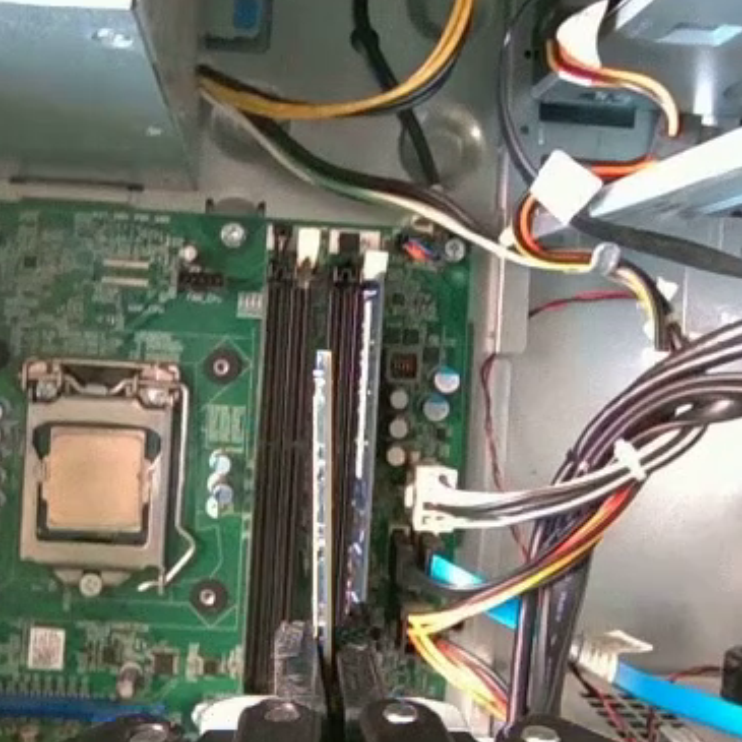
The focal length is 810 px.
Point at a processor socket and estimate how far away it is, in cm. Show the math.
Position in the image: (104, 421)
Opposite edges: (102, 576), (105, 362)
Size in pixels = √((105 - 102)² + (576 - 362)²) = 214 px
Physical size ≈ 6.9 cm
Depth = focal length · physical size / size in pixels = 810 · 6.9 / 214 = 26.1 cm
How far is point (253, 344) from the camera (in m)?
0.27
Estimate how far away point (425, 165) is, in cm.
27.6
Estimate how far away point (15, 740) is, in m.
0.23
